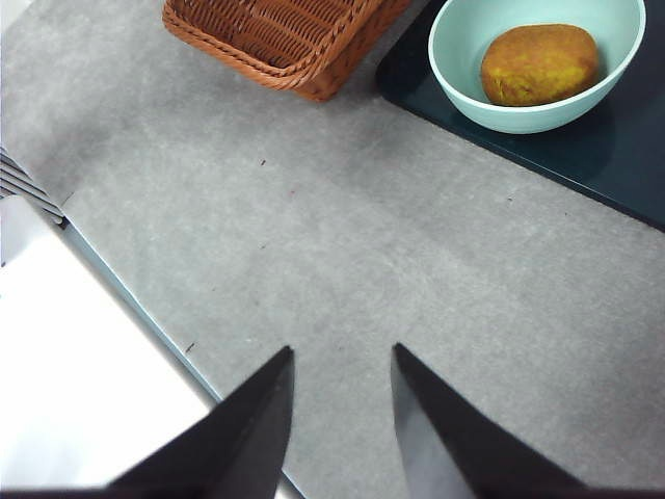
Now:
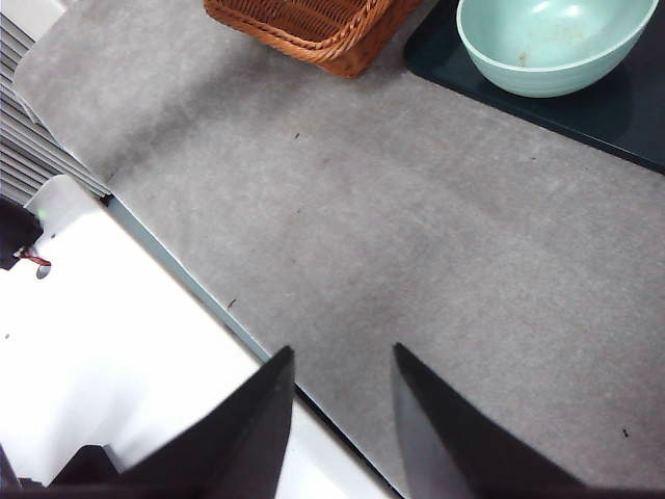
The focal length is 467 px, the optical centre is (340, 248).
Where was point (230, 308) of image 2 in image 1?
[188, 353]
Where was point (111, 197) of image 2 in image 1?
[67, 222]
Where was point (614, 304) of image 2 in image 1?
[592, 366]
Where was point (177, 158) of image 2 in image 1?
[135, 182]
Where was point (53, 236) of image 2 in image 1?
[3, 264]
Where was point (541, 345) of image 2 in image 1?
[516, 409]
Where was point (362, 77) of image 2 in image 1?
[332, 101]
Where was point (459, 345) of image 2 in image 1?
hidden
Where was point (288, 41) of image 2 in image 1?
[250, 65]
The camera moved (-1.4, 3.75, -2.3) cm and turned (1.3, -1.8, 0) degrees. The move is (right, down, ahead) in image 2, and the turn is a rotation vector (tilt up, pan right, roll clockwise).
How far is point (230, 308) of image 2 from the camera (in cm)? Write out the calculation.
In image 1: (188, 353)
Lens distortion: small
Corrected for the turn = (188, 353) rotated by (-1.3, 1.8, 0) degrees = (203, 363)
Shift in y = 363 - 308 = 55 px
Pixels from centre = 363 - 248 = 115 px
Depth = (focal length * move down - pixels from centre * move ahead) / shift = (467 * 3.75 - 115 * (-2.3)) / 55 = (1751.25 - (-264.5)) / 55 = 2015.75 / 55 = 36.6 cm
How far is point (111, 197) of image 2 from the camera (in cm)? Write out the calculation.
In image 1: (67, 222)
Lens distortion: small
Corrected for the turn = (67, 222) rotated by (-1.3, 1.8, 0) degrees = (87, 233)
Shift in y = 233 - 197 = 36 px
Pixels from centre = 233 - 248 = -15 px
Depth = (focal length * move down - pixels from centre * move ahead) / shift = (467 * 3.75 - (-15) * (-2.3)) / 36 = (1751.25 - 34.5) / 36 = 1716.75 / 36 = 47.7 cm
